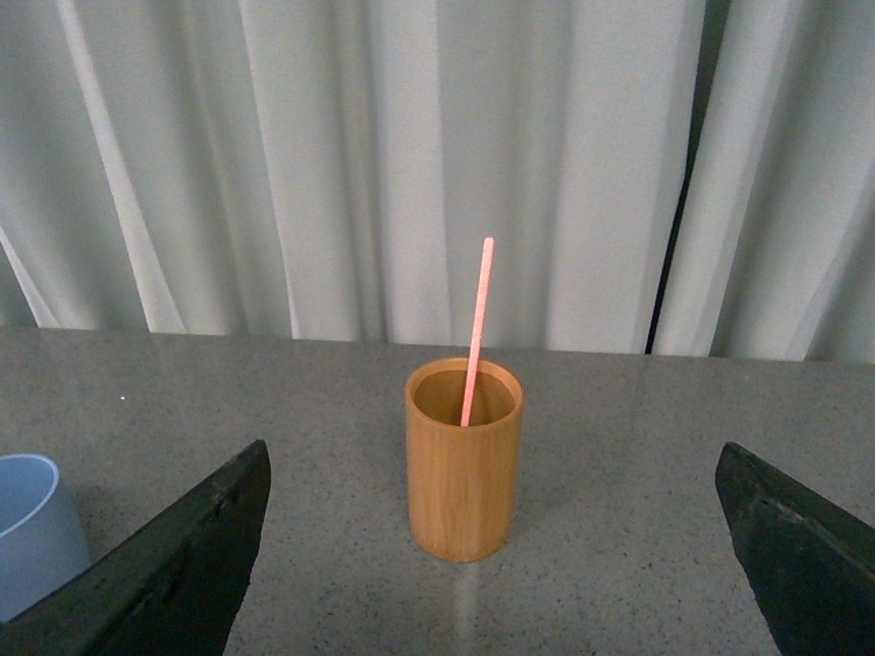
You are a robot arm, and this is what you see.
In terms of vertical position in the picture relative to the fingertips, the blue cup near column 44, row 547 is further down.
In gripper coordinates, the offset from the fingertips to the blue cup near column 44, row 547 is 24.6 cm left, 20.4 cm down and 14.0 cm forward.
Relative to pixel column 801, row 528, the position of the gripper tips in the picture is higher.
